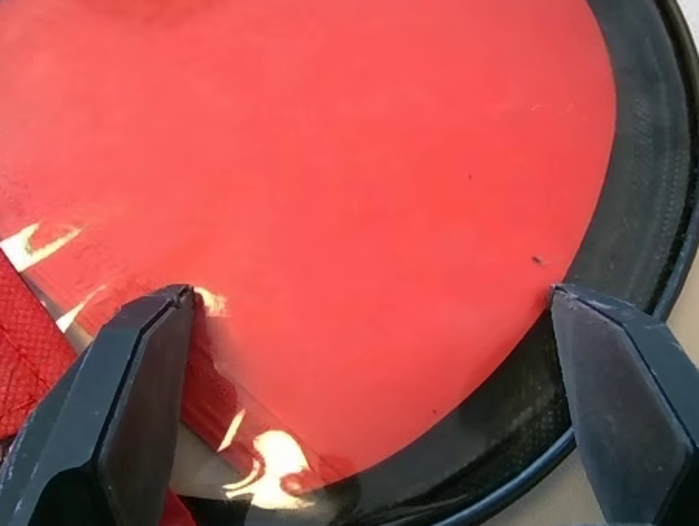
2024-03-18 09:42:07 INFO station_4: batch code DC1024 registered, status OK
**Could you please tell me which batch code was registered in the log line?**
DC1024

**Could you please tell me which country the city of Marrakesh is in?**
Marrakesh is in Morocco.

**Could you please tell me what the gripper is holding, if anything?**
The jaws are apart and don't appear to be gripping anything.

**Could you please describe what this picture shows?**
A close-up shows a smooth red surface with a rounded edge and some shiny clear film, surrounded by a black border, with two dark gripper jaws in front and some red textured material at the left.

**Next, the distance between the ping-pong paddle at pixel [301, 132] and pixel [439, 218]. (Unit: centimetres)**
3.8 centimetres

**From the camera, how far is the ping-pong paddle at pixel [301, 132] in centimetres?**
14.2 centimetres

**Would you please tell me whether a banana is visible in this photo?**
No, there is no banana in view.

